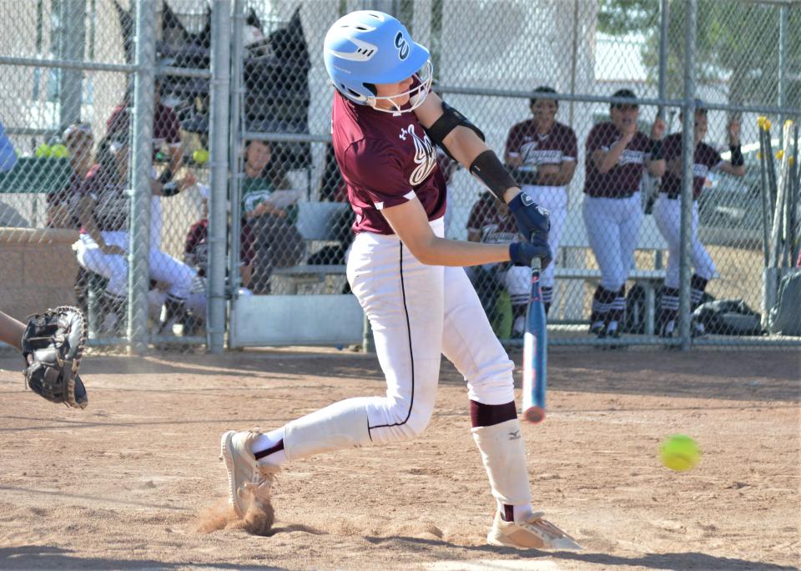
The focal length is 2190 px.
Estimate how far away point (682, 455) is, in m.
10.125
